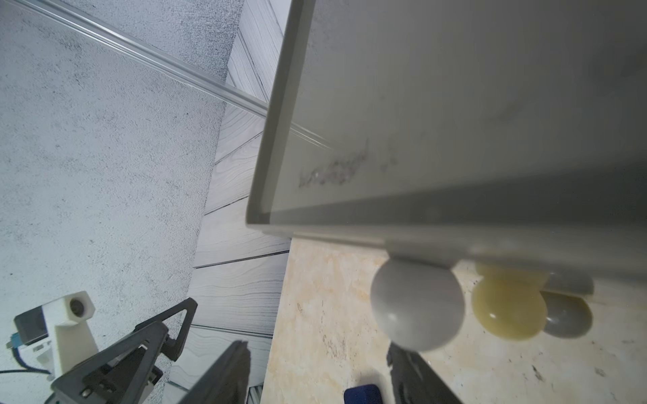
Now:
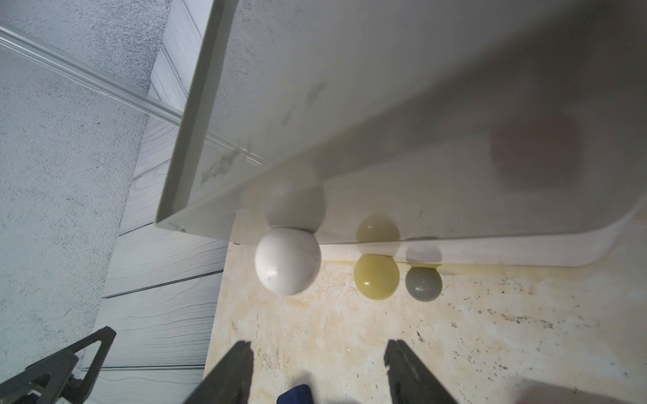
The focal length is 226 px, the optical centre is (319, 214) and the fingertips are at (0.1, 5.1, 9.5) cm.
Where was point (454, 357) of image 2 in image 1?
out of view
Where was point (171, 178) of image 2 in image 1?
[257, 180]
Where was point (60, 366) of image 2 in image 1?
[157, 330]
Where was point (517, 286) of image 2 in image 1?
out of view
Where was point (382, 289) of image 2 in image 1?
[518, 330]
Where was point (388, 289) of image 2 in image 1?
[526, 332]
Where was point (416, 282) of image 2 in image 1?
[549, 311]
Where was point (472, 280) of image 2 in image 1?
[640, 319]
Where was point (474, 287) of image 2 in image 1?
[641, 328]
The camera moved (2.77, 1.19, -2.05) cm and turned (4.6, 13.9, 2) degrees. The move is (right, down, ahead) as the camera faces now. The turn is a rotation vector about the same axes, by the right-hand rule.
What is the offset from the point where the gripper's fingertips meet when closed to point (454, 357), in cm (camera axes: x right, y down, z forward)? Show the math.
Same point in image 1: out of view, so can't triangulate
Depth ≈ 19.1 cm
Right of the camera ≈ 11.4 cm
Down from the camera ≈ 11.2 cm
From the fingertips = (right, down, depth) - fingertips = (11.4, 11.2, 19.1) - (0.1, 5.1, 9.5) = (11.3, 6.1, 9.6) cm
Between the fingers? no
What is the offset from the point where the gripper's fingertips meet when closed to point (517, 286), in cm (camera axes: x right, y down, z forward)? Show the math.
Same point in image 1: out of view, so can't triangulate
Depth ≈ 17.2 cm
Right of the camera ≈ 15.1 cm
Down from the camera ≈ 5.1 cm
From the fingertips = (right, down, depth) - fingertips = (15.1, 5.1, 17.2) - (0.1, 5.1, 9.5) = (15.0, 0.0, 7.7) cm
Between the fingers? no
